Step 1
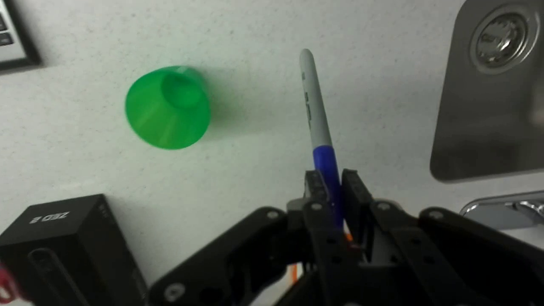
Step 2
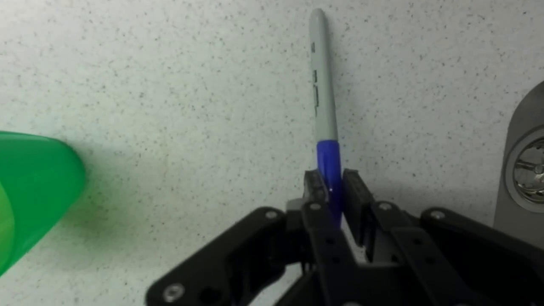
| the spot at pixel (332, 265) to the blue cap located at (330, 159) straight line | 9 cm. |
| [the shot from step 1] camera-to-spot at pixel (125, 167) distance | 40 cm. |
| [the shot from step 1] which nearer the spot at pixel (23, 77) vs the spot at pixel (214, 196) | The spot at pixel (23, 77). |
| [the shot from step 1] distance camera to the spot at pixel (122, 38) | 33 cm. |
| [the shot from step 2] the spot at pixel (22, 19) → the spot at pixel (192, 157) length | 13 cm. |
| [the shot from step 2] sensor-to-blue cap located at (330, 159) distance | 17 cm. |
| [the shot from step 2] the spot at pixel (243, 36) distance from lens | 20 cm. |
